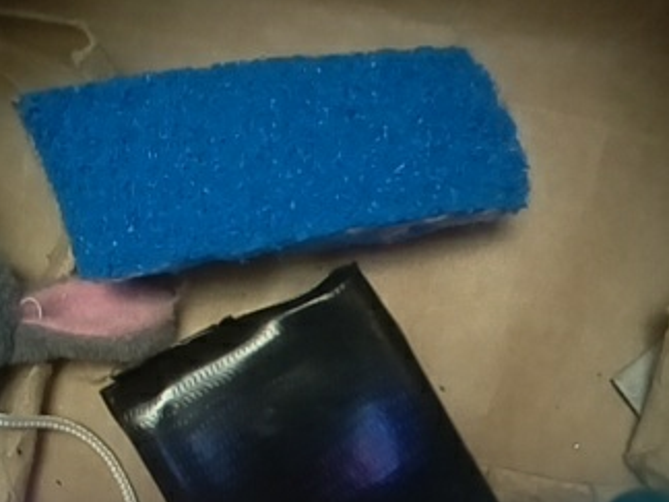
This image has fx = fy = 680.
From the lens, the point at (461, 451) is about 9.6 cm away.
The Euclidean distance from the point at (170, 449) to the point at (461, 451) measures 4.1 cm.
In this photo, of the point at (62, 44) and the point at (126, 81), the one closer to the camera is the point at (126, 81).
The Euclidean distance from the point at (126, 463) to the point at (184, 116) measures 5.7 cm.
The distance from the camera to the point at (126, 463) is 10.8 cm.
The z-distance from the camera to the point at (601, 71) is 12.4 cm.
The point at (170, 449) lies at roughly 9.2 cm from the camera.
